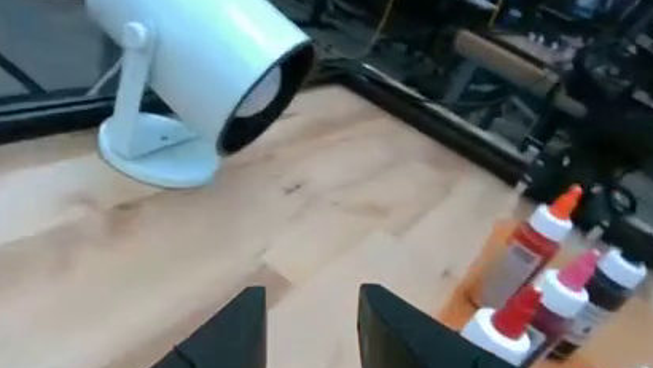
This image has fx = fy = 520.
Suppose the big white cylinder at (228, 39) is rotated so it points at the bottle at (537, 238). Does it then point right or left in the camera's view?
A. left
B. right
Answer:
B.
If a cloth is pulled across the picture starting from the right edge, which gets covered first: the bottle at (537, 238) or the big white cylinder at (228, 39)?
A. the big white cylinder
B. the bottle
Answer:
B.
